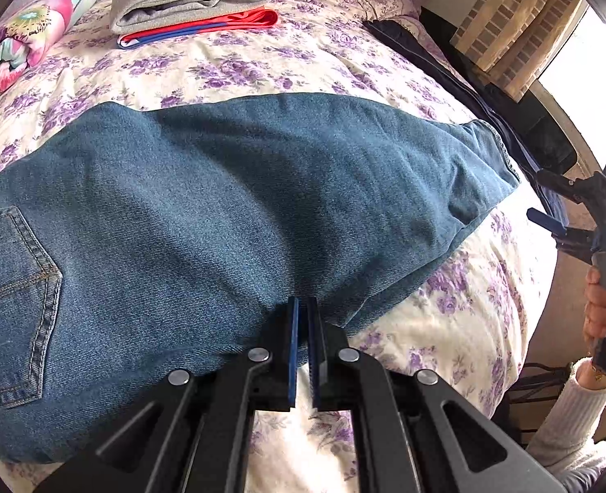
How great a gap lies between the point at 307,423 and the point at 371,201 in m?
0.12

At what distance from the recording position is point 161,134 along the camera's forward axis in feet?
0.40

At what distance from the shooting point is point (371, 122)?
156 mm

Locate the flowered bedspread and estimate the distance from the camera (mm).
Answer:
(260, 66), 204 mm

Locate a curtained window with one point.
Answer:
(518, 38)

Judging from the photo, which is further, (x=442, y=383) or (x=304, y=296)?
(x=304, y=296)

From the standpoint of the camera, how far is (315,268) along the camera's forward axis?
120 mm

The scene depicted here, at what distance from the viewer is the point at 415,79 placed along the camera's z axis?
341 millimetres

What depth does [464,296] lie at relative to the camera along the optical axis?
0.484ft

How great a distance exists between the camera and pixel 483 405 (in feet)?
0.37

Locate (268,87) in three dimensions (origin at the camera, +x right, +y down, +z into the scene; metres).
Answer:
(-0.030, -0.139, 0.187)

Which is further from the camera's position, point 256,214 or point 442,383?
point 256,214

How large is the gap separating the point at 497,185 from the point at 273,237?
10.10 inches

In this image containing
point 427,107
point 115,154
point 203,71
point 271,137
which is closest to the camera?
point 115,154

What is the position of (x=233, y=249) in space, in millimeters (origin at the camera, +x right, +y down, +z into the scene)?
(-31, 1, 111)

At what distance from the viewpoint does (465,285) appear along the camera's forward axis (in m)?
0.15

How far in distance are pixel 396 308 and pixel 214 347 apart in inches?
3.77

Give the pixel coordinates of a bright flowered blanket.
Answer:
(23, 38)

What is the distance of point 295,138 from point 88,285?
13.2 cm

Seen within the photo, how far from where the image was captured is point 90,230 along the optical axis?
0.09 meters

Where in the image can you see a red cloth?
(203,28)
